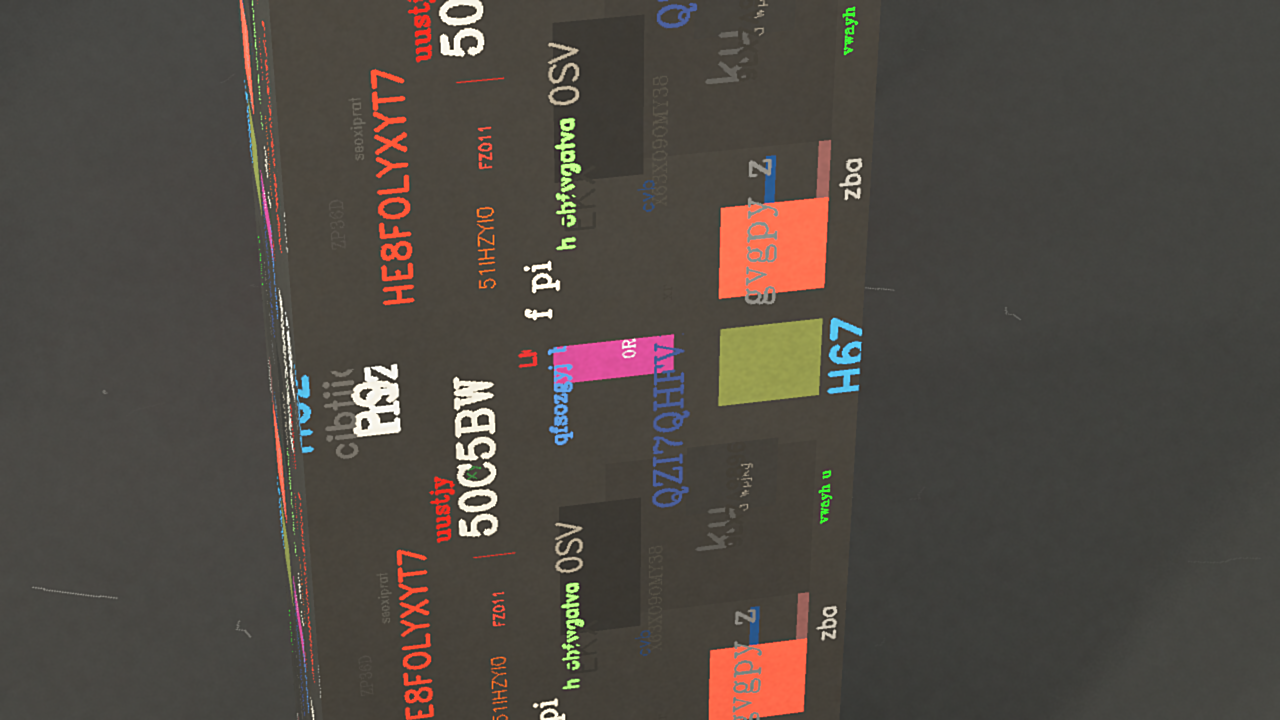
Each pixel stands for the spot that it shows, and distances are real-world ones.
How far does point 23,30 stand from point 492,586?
13.30 inches

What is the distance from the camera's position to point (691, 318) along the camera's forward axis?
0.365 metres

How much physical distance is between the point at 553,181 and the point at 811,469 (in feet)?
0.187

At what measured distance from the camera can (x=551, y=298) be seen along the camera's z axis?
1.178 feet

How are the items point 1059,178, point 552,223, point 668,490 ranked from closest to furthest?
1. point 552,223
2. point 668,490
3. point 1059,178

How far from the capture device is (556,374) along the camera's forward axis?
36.6 cm

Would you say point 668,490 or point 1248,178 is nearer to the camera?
point 668,490

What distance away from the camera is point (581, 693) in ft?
1.301

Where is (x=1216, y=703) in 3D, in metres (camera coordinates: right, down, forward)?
(0.095, 0.057, 0.498)

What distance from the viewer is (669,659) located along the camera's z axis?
1.299ft

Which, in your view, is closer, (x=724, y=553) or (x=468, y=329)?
(x=468, y=329)

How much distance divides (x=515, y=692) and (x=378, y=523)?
0.115 ft

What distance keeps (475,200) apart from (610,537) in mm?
55

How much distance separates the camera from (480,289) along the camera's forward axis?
0.356 metres

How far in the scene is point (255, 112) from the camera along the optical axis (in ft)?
1.290

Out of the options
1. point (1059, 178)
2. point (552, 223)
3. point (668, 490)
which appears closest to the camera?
point (552, 223)

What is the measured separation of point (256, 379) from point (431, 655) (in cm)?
19.3

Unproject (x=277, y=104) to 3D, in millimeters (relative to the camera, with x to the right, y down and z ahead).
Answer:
(-41, -29, 337)

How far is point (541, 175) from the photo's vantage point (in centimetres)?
34.9

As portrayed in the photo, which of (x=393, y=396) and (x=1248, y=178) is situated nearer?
(x=393, y=396)

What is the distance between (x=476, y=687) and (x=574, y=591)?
1.9cm

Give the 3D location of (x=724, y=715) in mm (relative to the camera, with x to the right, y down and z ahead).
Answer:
(11, 48, 404)

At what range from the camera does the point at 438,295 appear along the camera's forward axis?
0.356m
